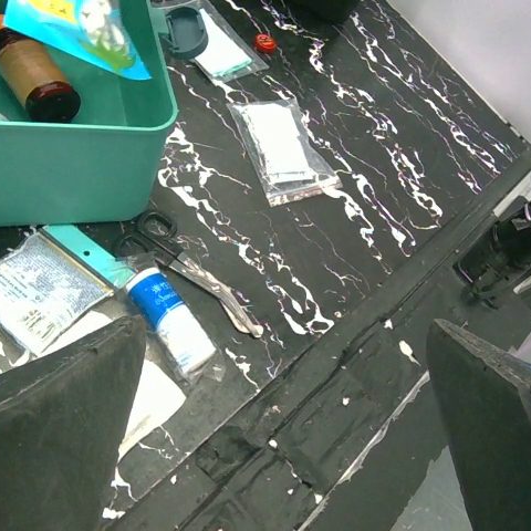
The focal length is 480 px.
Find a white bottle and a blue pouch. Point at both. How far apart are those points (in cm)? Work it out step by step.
White bottle: pixel (154, 298), depth ≈ 36.4 cm
Blue pouch: pixel (76, 27), depth ≈ 28.4 cm
Gap across the image ≈ 16.9 cm
Depth gap = 36.4 - 28.4 = 8.0 cm
Total distance = sqrt(gap across the image^2 + depth gap^2) = sqrt(16.9^2 + 8.0^2) = 18.7 cm
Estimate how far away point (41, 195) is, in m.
0.342
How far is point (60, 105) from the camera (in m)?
0.402
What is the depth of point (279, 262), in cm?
45.7
